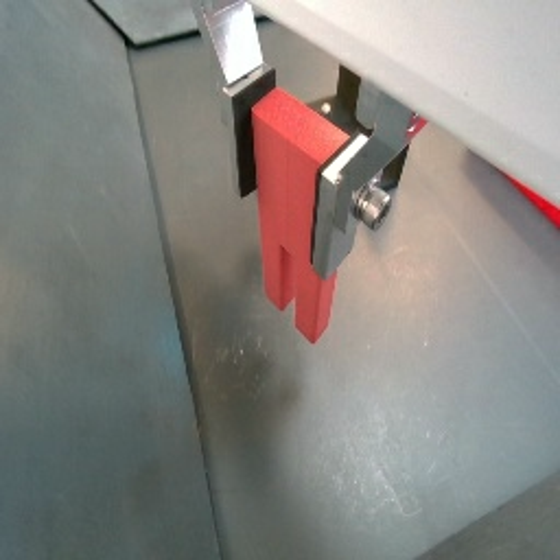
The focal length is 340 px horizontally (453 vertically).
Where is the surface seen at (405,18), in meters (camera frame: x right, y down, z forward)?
(0.026, -0.038, 0.066)

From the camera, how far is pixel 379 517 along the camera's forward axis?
0.205 metres

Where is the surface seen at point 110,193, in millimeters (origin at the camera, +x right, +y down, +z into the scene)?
(-132, -52, 275)

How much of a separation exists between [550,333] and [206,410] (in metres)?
0.262

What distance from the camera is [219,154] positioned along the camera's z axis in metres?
0.355

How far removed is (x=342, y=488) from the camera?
0.697ft

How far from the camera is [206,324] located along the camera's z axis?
26.5 centimetres

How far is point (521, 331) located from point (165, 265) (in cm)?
28.2

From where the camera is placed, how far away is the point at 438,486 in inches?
8.35

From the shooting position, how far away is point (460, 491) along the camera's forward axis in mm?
211

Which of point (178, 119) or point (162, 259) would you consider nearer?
point (162, 259)

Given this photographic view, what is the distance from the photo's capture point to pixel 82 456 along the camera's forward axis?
16.4 cm

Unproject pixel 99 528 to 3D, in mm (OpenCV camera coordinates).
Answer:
(-79, 85, 154)

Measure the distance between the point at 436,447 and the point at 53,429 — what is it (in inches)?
8.76

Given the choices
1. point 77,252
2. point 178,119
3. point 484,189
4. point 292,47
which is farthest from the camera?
point 292,47

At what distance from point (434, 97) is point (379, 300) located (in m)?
0.218

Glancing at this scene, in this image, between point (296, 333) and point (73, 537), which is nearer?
point (73, 537)

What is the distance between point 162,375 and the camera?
0.220m

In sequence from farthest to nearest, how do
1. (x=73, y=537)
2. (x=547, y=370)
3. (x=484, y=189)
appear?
(x=484, y=189) > (x=547, y=370) > (x=73, y=537)

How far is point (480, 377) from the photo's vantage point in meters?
0.244

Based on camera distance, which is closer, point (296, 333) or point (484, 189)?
point (296, 333)

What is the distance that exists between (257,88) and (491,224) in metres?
0.272
